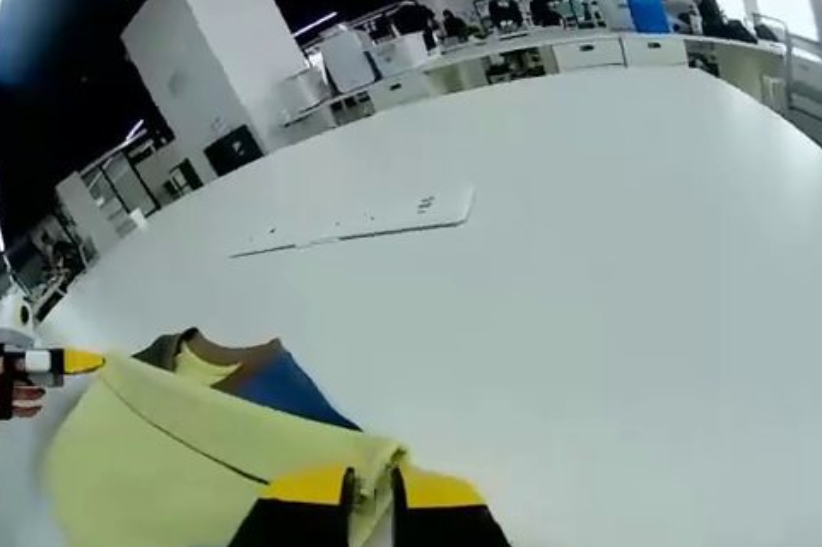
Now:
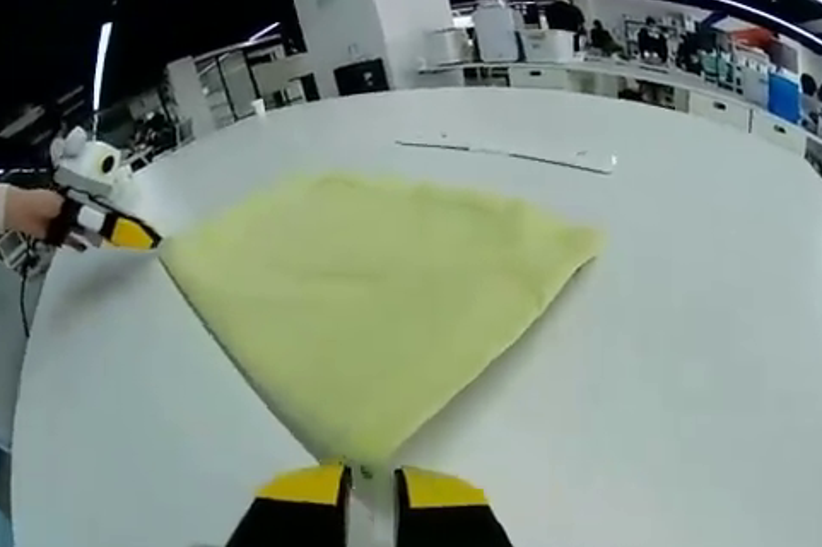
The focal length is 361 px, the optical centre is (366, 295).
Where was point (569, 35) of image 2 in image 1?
[419, 36]
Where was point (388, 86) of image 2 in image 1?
[260, 150]
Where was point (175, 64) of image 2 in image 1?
[62, 184]
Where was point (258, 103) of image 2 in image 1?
[138, 211]
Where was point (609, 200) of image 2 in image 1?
[468, 277]
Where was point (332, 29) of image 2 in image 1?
[192, 110]
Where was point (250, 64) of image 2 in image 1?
[133, 163]
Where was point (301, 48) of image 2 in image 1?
[170, 137]
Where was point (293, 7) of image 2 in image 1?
[151, 99]
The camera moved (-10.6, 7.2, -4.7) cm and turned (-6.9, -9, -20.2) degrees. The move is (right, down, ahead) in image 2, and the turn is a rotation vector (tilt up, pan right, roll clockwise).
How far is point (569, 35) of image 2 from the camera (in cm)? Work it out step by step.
Match in image 1: (419, 36)
Lens distortion: too large to triangulate
Depth ≈ 154.5 cm
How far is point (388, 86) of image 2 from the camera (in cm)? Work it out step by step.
Match in image 1: (260, 150)
Lens distortion: too large to triangulate
Depth ≈ 235.6 cm
